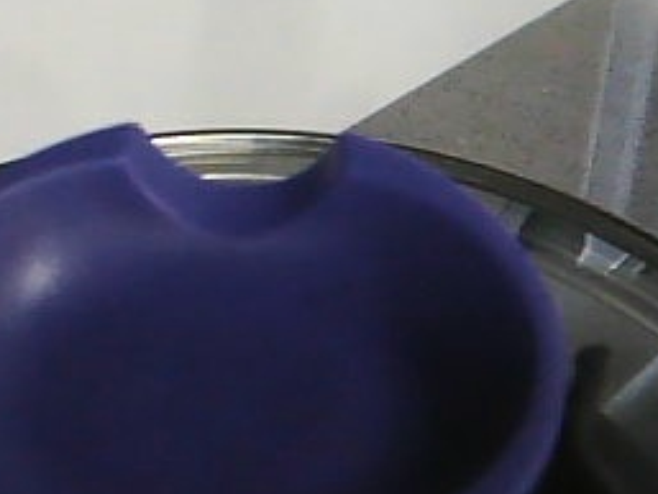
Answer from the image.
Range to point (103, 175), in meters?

0.113 meters.

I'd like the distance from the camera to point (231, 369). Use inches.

4.2 inches.

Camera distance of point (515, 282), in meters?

0.107 meters.

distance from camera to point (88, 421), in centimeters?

10.3 centimeters.

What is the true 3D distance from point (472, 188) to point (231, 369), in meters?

0.088 meters.

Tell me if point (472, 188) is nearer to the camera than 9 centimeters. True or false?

False.

